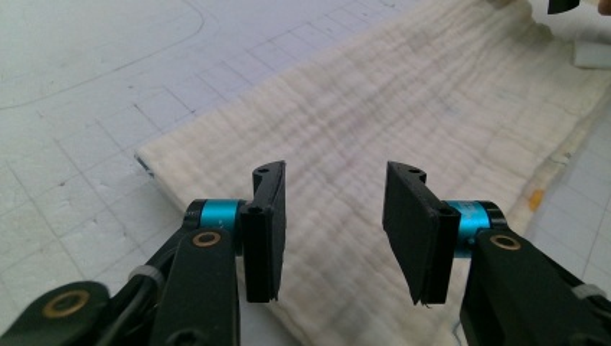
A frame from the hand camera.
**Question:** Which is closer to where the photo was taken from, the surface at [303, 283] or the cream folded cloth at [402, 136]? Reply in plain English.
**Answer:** Of the surface at [303, 283] and the cream folded cloth at [402, 136], the lower depth value goes to the surface at [303, 283].

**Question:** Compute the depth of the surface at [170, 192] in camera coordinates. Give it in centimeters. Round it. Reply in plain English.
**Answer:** The z-distance from the camera to the surface at [170, 192] is 13 cm.

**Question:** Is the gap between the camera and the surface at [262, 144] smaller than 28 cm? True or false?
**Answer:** true

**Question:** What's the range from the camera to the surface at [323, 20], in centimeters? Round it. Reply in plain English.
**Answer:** The z-distance from the camera to the surface at [323, 20] is 24 cm.

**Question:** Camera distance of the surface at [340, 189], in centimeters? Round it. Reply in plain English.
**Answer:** The estimated depth of the surface at [340, 189] from the camera is 15 cm.

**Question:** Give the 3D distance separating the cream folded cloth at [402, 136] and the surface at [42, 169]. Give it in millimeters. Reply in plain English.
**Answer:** Measured in 3D, the distance from the cream folded cloth at [402, 136] to the surface at [42, 169] is 178 mm.

